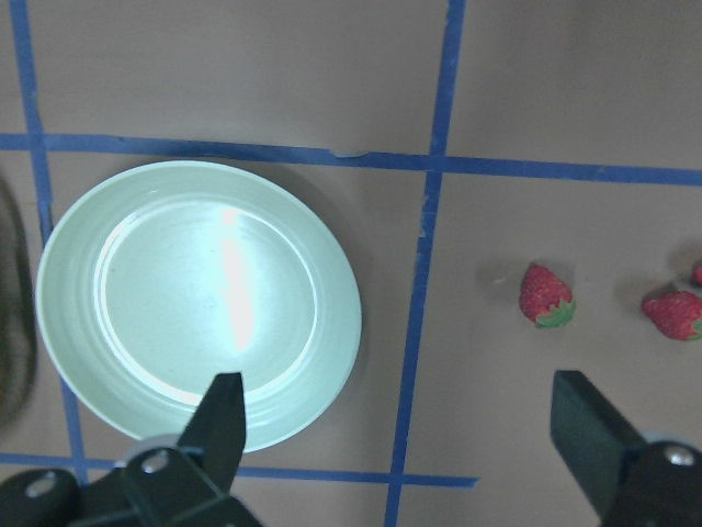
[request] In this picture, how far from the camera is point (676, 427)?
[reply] Around 15 in.
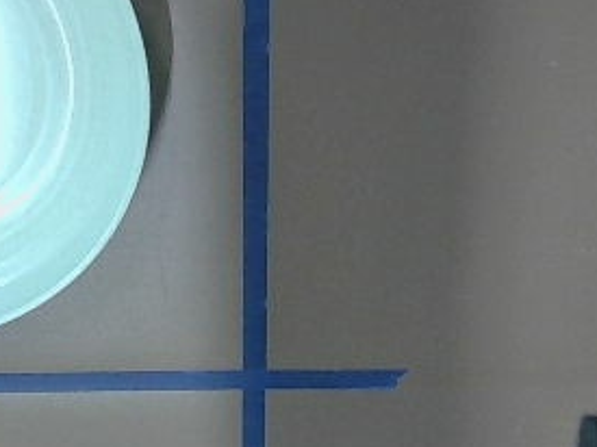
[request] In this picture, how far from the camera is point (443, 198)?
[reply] Around 16 in.
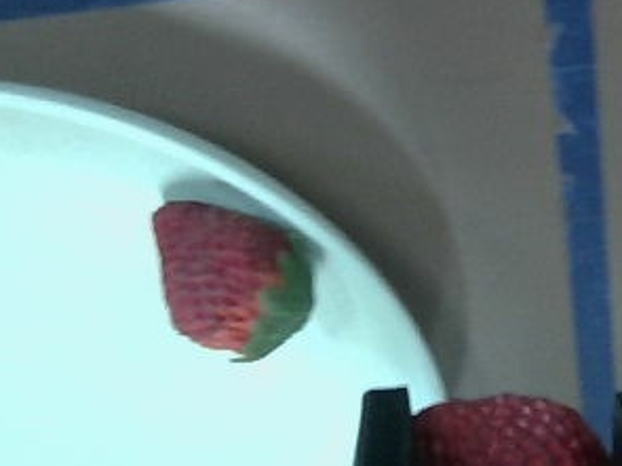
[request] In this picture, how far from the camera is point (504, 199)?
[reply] Around 9 in.
